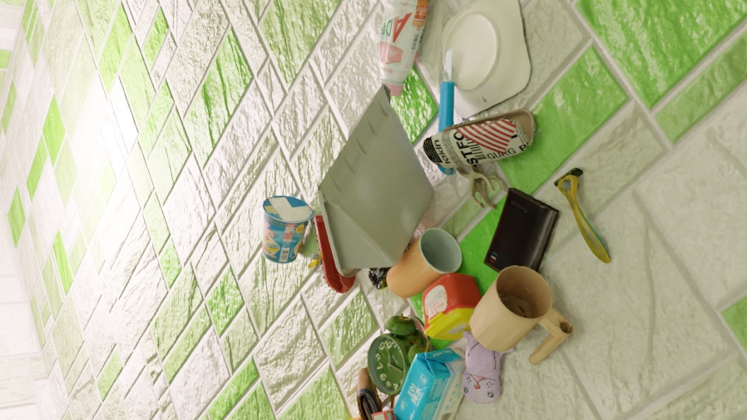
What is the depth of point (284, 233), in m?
1.442
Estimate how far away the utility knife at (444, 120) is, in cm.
115.5
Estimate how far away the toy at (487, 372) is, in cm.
113.9
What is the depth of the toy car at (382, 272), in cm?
129.1
